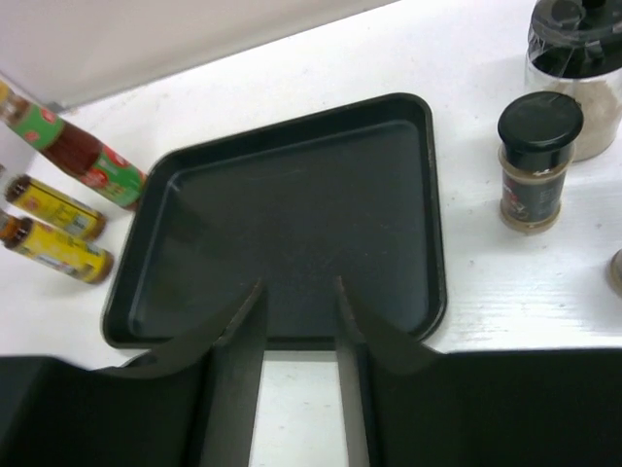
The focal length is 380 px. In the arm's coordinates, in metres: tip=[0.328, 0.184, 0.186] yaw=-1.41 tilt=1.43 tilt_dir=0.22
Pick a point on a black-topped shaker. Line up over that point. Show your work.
Black-topped shaker: at (575, 87)
Where the gripper would land: (401, 369)
Gap right in the picture ~ 0.147 m
Gap up in the picture ~ 0.135 m
Picture right, in the arm's axes = (cos(yaw), sin(yaw)) = (cos(-1.41), sin(-1.41)) = (0.160, -0.987)
Picture up, in the arm's axes = (-sin(yaw), cos(yaw)) = (0.987, 0.160)
Move = gap right * picture right + gap up * picture up = 0.147 * (0.160, -0.987) + 0.135 * (0.987, 0.160) = (0.157, -0.123) m
New position = tip + move = (0.328, 0.184) + (0.157, -0.123) = (0.485, 0.061) m
Distance to move = sqrt(0.157**2 + (-0.123)**2) = 0.199 m
Lined up before moving (within 0.02 m)? 0.199 >= 0.02, so no
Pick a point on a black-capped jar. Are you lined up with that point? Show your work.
Black-capped jar: at (538, 160)
Where the gripper would land: (401, 369)
Gap right in the picture ~ 0.111 m
Gap up in the picture ~ 0.083 m
Picture right, in the arm's axes = (cos(yaw), sin(yaw)) = (cos(-1.41), sin(-1.41)) = (0.160, -0.987)
Picture up, in the arm's axes = (-sin(yaw), cos(yaw)) = (0.987, 0.160)
Move = gap right * picture right + gap up * picture up = 0.111 * (0.160, -0.987) + 0.083 * (0.987, 0.160) = (0.100, -0.096) m
New position = tip + move = (0.328, 0.184) + (0.100, -0.096) = (0.428, 0.088) m
Distance to move = sqrt(0.100**2 + (-0.096)**2) = 0.139 m
Lined up (within 0.02 m)? 0.139 >= 0.02, so no
